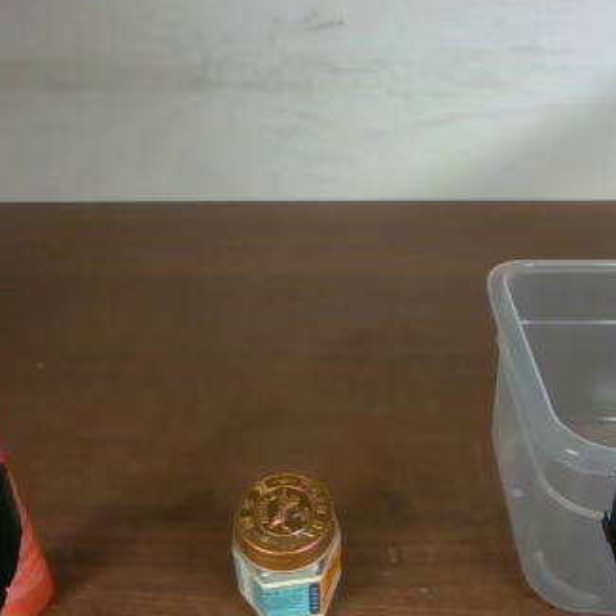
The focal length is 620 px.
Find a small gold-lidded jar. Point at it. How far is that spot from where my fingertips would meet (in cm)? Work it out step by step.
Where the fingertips would meet: at (314, 494), depth ≈ 9.5 cm
Small gold-lidded jar: at (287, 527), depth ≈ 23.8 cm
Ahead = object depth − fingertip depth = 23.8 − 9.5 = 14.3 cm
Right of the fingertips ≈ -1.2 cm
Down from the fingertips ≈ 6.4 cm
Straight-line distance = √(ahead² + right² + down²) = √(14.3² + (-1.2)² + 6.4²) = 15.7 cm
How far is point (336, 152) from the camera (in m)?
0.63
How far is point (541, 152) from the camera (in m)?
0.61
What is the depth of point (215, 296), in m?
0.49
